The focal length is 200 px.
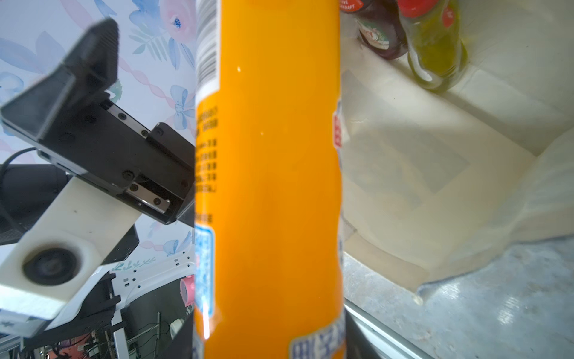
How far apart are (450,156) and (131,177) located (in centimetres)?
38.9

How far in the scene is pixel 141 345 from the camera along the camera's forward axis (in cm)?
203.2

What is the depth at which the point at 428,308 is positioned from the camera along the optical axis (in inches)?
13.11

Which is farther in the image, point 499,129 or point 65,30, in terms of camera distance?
point 65,30

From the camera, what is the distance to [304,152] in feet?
0.201

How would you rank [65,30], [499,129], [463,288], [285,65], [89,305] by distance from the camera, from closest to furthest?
1. [285,65]
2. [499,129]
3. [463,288]
4. [89,305]
5. [65,30]

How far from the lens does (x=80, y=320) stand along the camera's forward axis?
351 millimetres

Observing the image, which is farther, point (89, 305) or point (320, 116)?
point (89, 305)

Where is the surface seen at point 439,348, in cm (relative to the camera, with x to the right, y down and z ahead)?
(26.8, 25.5, 32.5)

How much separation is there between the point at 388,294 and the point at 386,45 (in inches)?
15.40

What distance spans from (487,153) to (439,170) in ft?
0.176

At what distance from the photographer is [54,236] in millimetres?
114

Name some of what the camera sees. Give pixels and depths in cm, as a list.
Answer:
- orange dish soap bottle [270, 161]: 5.9 cm

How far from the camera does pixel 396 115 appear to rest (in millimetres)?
331

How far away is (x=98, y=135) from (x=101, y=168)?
0.072 feet

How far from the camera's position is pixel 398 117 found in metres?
0.331

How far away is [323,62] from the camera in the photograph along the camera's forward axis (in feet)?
0.206

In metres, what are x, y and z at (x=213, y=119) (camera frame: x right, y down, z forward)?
(-0.019, -0.017, 0.061)
